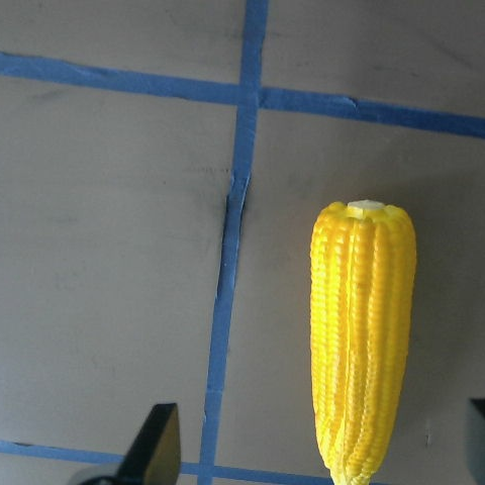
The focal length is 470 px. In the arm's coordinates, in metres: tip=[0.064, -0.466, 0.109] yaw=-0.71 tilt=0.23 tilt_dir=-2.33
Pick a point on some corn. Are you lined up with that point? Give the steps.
Corn: at (363, 247)
Going straight down, the gripper lands at: (307, 305)
Gap right in the image ≈ 0.024 m
Gap up in the image ≈ 0.036 m
Image right, in the arm's axes = (cos(yaw), sin(yaw)) = (cos(-0.71), sin(-0.71)) = (0.758, -0.652)
Image up, in the arm's axes = (-sin(yaw), cos(yaw)) = (0.652, 0.758)
Move = gap right × image right + gap up × image up = 0.024 × (0.758, -0.652) + 0.036 × (0.652, 0.758) = (0.042, 0.012) m
New position = tip + move = (0.064, -0.466) + (0.042, 0.012) = (0.106, -0.454) m
Distance to move = √(0.042² + 0.012²) = 0.044 m
Lined up (within 0.02 m)? 0.044 ≥ 0.02, so no
